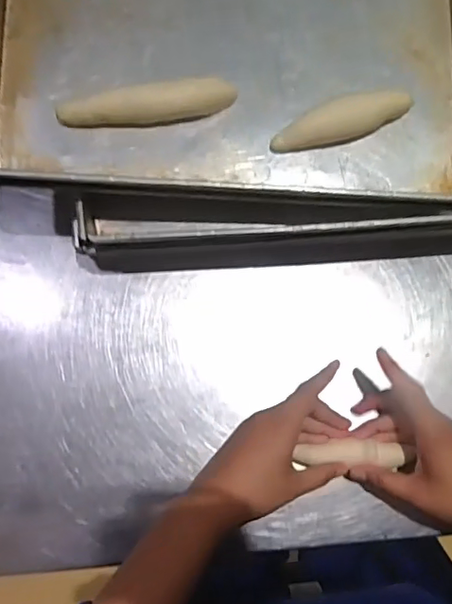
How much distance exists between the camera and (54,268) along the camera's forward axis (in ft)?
1.643

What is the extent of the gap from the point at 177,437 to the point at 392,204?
273 mm

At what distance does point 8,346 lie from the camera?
19.04 inches

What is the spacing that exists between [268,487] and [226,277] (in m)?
0.191

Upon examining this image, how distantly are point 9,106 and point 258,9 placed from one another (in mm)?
214

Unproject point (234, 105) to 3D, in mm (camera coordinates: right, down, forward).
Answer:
(9, -160, 468)

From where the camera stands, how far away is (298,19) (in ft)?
1.567

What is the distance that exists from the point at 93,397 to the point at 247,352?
137 millimetres

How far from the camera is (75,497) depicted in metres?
0.459

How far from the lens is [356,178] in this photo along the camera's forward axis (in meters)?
0.455

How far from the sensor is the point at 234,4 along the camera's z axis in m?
0.481

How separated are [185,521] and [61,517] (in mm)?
133

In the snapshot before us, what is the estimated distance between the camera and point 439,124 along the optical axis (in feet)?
1.515

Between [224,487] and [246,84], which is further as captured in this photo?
[246,84]

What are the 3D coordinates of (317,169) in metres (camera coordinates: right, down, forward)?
(0.077, -0.108, 0.456)

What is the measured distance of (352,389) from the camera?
479 mm

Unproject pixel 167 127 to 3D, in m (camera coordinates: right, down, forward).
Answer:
(-0.044, -0.138, 0.465)

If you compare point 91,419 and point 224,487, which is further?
point 91,419

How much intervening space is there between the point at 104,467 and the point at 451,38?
0.476 m

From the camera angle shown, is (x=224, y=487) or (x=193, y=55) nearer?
(x=224, y=487)

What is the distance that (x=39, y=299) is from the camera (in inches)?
19.48
